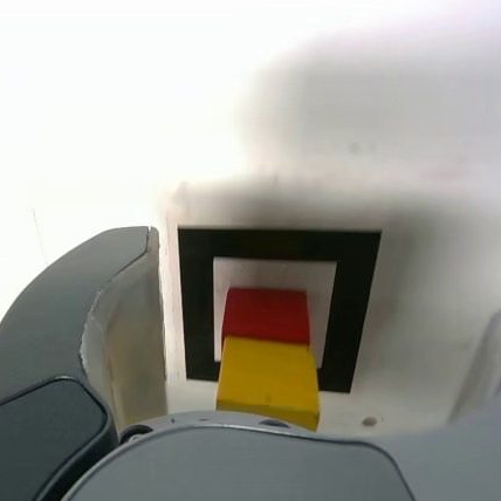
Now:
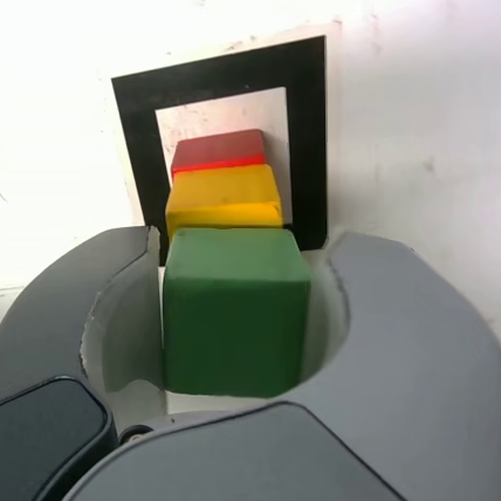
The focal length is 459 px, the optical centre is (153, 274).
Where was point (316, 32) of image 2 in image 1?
[374, 225]
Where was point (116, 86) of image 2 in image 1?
[180, 231]
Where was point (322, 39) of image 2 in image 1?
[378, 235]
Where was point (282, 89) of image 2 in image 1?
[333, 264]
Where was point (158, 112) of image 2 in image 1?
[215, 260]
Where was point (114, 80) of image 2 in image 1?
[180, 227]
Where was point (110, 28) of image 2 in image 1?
[185, 188]
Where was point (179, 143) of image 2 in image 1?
[230, 289]
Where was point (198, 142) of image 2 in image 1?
[248, 292]
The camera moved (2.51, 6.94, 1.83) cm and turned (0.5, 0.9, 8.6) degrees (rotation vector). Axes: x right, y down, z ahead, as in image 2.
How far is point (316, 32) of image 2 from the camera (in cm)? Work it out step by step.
Match in image 1: (374, 225)
Lens distortion: small
Corrected for the turn = (374, 225) rotated by (-0.5, -0.9, -8.6) degrees = (356, 198)
Disparity in y = 198 - 32 = 166 px
Pixels from centre = 198 - 274 = -76 px
Depth = (focal length * move down - pixels from centre * move ahead) / disparity = (459 * 6.94 - (-76) * 1.83) / 166 = (3185.46 - (-139.08)) / 166 = 3324.54 / 166 = 20.0 cm
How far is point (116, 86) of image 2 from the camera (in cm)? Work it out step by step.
Match in image 1: (180, 231)
Lens distortion: small
Corrected for the turn = (180, 231) rotated by (-0.5, -0.9, -8.6) degrees = (166, 232)
Disparity in y = 232 - 86 = 146 px
Pixels from centre = 232 - 274 = -42 px
Depth = (focal length * move down - pixels from centre * move ahead) / disparity = (459 * 6.94 - (-42) * 1.83) / 146 = (3185.46 - (-76.86)) / 146 = 3262.32 / 146 = 22.3 cm
